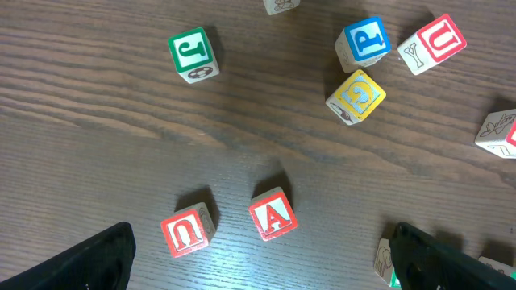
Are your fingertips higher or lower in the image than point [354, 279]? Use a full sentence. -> In the image, the fingertips appear higher than point [354, 279].
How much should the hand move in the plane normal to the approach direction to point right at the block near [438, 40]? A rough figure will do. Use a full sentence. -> To center the block near [438, 40] on the tool axis, the gripper moves 5 inches right and 2 inches up.
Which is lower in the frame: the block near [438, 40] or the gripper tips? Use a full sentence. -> The gripper tips are lower in the frame.
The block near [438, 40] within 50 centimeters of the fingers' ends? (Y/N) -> Y.
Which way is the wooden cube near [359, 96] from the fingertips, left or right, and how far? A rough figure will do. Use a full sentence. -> The horizontal offset in the image from the tool tip to the wooden cube near [359, 96] is 3 inches right.
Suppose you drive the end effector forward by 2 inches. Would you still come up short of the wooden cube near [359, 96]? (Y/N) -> Y.
